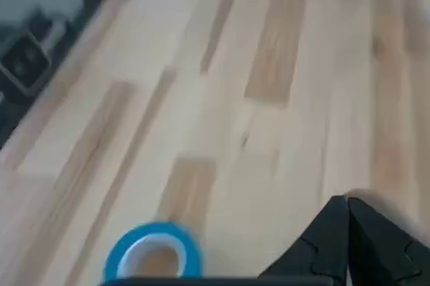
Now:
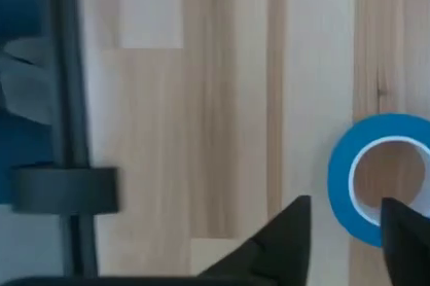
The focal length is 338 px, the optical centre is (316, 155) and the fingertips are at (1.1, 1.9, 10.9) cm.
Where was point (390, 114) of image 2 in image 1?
[169, 222]
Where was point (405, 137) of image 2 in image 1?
[171, 235]
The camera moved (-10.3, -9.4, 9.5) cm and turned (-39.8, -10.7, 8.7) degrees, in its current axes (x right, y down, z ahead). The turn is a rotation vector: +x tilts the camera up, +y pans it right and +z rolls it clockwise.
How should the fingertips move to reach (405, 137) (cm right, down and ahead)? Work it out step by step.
Same point in image 1: (171, 235)
Lens distortion: small
Corrected for the turn = (171, 235) rotated by (39.8, 10.7, -8.7) degrees = (231, 7)
Parallax in x = 231 − 405 = -174 px
Pixels from centre = 231 − 316 = -85 px
Depth = (focal length × move right − pixels from centre × move ahead) ÷ parallax = (338 × (-10.3) − (-85) × 9.5) ÷ (-174) = (-3481.4 − (-807.5)) ÷ (-174) = -2673.9 ÷ (-174) = 15.4 cm
Right of the camera = (x − centre x) × depth ÷ focal length = (405 − 316) × 15.4 ÷ 338 = 4.1 cm
Down from the camera = (y − centre y) × depth ÷ focal length = (137 − 155) × 15.4 ÷ 338 = -0.8 cm
Offset = (right, down, depth) − fingertips = (4.1, -0.8, 15.4) − (1.1, 1.9, 10.9) = (3.0, -2.7, 4.5) cm
Is that point where the fingertips would close? no
